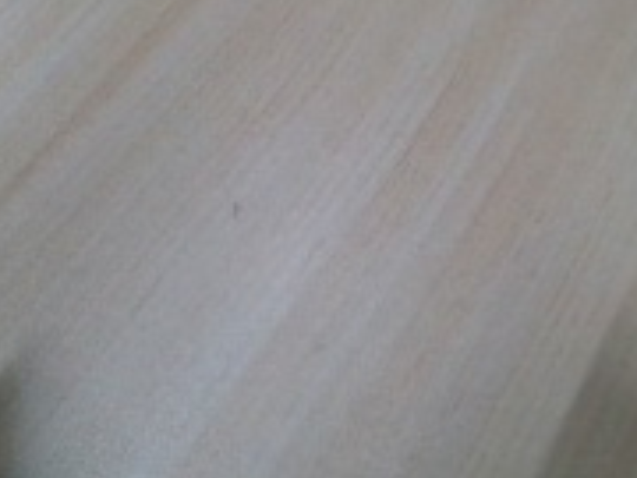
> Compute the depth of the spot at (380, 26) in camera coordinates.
Depth: 5 in.
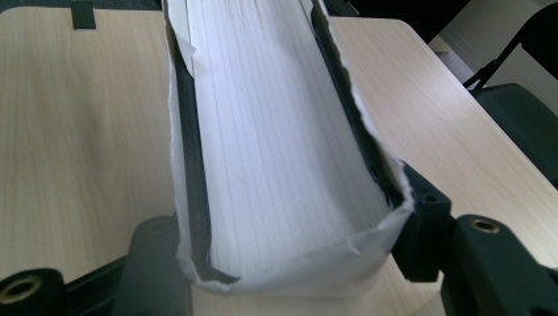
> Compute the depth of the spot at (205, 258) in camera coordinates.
Depth: 3 in.
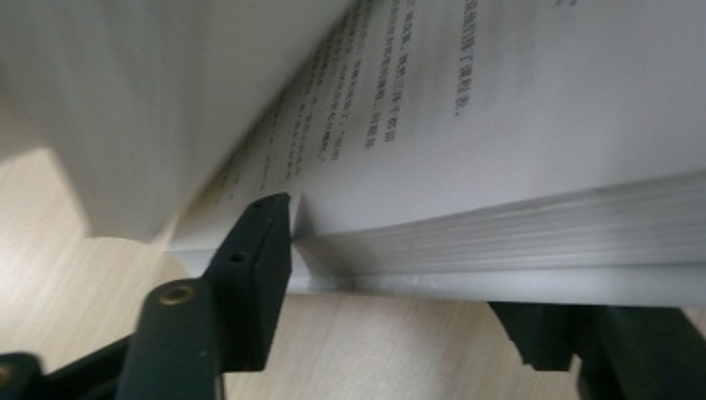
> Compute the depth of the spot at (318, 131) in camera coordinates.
Depth: 5 in.
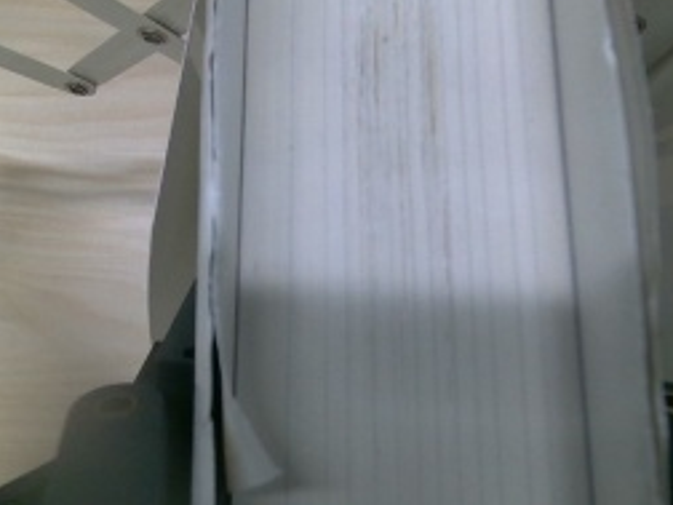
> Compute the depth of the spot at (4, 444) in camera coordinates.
Depth: 10 in.
